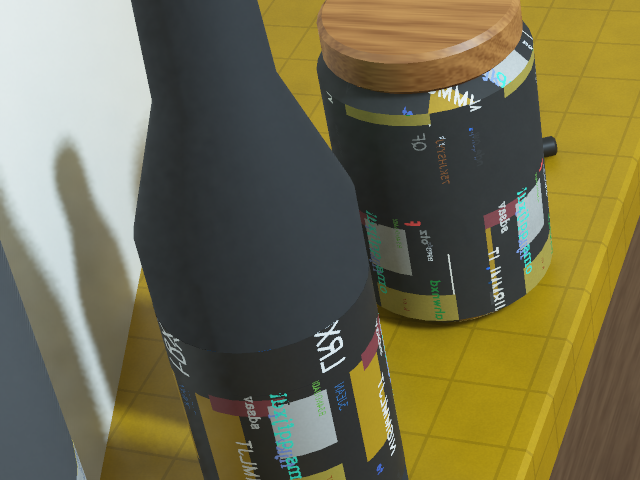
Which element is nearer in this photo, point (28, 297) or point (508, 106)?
point (28, 297)

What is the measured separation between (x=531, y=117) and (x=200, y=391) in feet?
0.582

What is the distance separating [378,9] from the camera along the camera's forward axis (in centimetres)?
54.7

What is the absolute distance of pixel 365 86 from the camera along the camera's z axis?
0.534 meters

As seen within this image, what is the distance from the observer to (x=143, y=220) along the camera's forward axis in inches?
16.45

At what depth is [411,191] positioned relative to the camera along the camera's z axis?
55.0 centimetres

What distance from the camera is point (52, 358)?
518 millimetres

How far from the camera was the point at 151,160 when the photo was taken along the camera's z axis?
0.408m

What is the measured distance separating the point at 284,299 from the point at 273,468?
2.34 inches

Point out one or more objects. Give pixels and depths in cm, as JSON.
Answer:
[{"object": "jar", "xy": [439, 149], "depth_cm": 53.8}]

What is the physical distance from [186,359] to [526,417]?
15.8 cm

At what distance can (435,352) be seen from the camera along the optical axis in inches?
22.85

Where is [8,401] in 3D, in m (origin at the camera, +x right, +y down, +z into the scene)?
(-0.058, 0.030, 0.302)

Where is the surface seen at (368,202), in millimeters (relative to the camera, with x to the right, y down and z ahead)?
(17, -13, 564)

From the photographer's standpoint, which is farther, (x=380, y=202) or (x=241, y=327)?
(x=380, y=202)

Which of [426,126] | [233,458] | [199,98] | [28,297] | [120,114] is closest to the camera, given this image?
[199,98]

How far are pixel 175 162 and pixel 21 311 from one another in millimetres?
96

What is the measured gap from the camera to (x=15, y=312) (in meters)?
0.308
